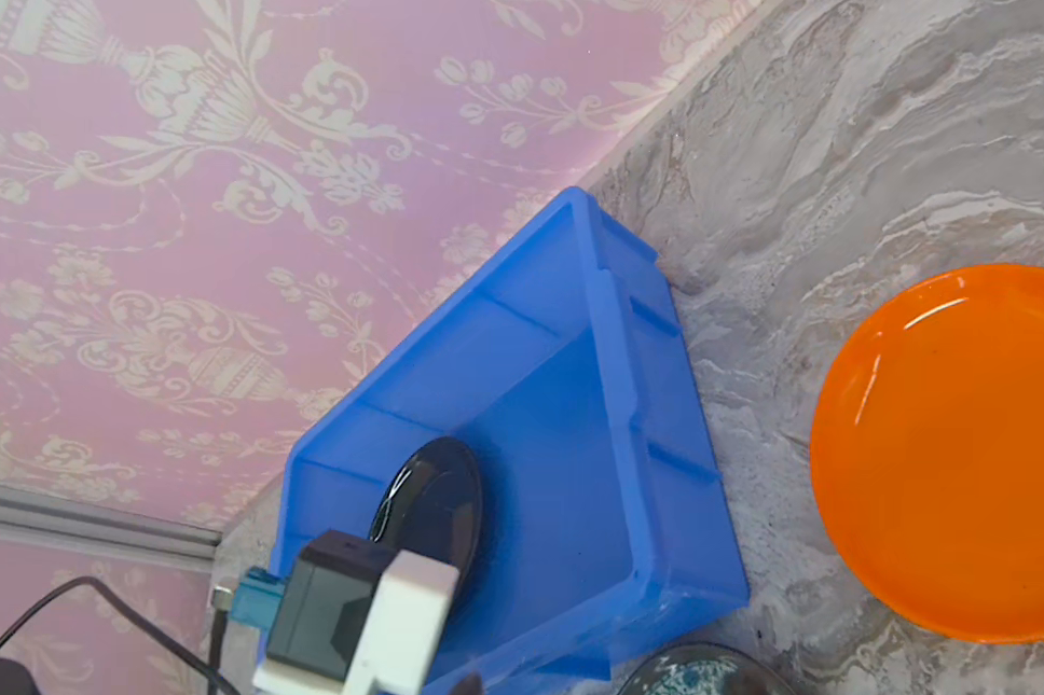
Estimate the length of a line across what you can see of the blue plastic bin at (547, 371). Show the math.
Physical size: about 24.9 cm
Opposite edges: (423, 322), (592, 678)
Size in the image = sqrt((592 - 423)^2 + (678 - 322)^2) = 394 px
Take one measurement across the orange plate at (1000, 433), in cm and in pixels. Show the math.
Physical size: about 14.8 cm
Opposite edges: (1003, 265), (1003, 641)
Size in the image = 641 - 265 = 376 px
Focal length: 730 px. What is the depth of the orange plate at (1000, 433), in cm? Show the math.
Distance from the camera = focal length * physical size / size in the image = 730 * 14.8 / 376 = 28.7 cm
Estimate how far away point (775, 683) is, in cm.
33.3
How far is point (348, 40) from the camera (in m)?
0.530
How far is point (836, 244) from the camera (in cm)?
41.8
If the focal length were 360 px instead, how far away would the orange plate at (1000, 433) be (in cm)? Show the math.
Distance from the camera = focal length * physical size / size in the image = 360 * 14.8 / 376 = 14.2 cm
